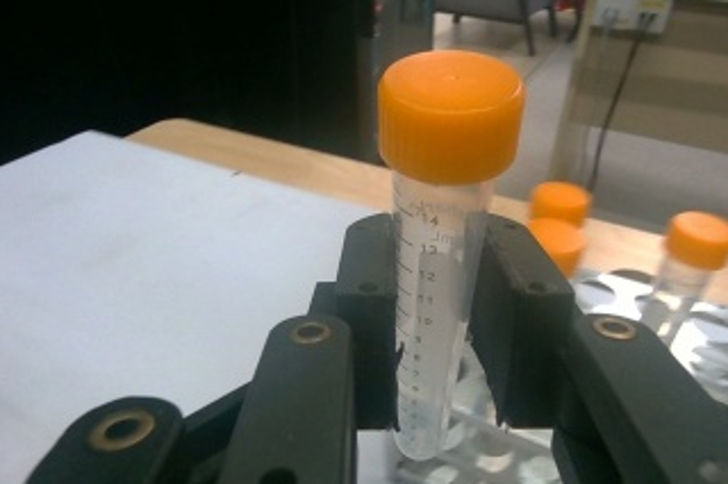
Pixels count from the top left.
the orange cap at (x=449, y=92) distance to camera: 6 cm
